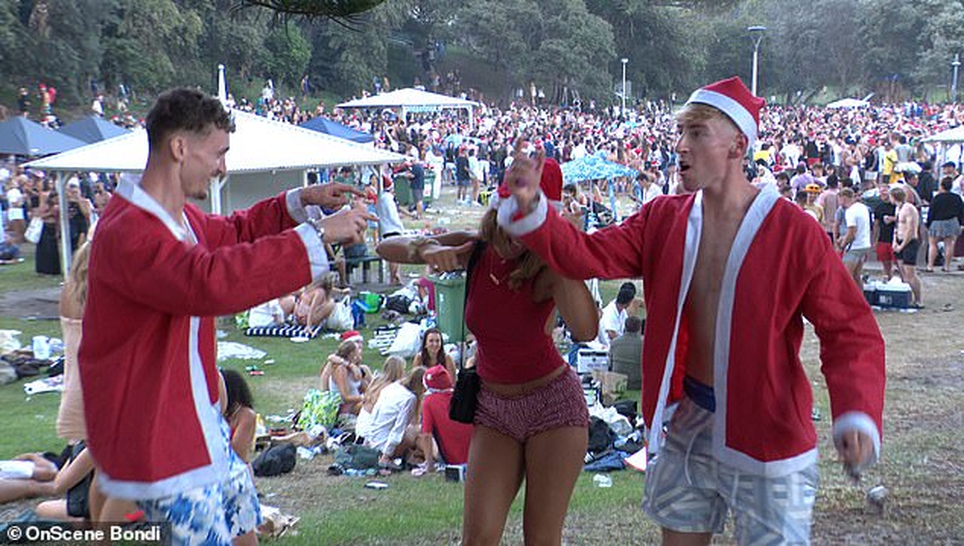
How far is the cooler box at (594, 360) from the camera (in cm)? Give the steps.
Endpoints: (577, 360), (609, 360)
Real size ≈ 36.3 cm
Apparent size = 609 - 577 = 32 px
Focal length ≈ 1030 px
Depth = focal length * real size / apparent size = 1030 * 36.3 / 32 = 1168.4 cm
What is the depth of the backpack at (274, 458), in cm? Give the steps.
Endpoints: (252, 462), (296, 462)
Real size ≈ 34.4 cm
Apparent size = 296 - 252 = 44 px
Depth = focal length * real size / apparent size = 1030 * 34.4 / 44 = 805.3 cm
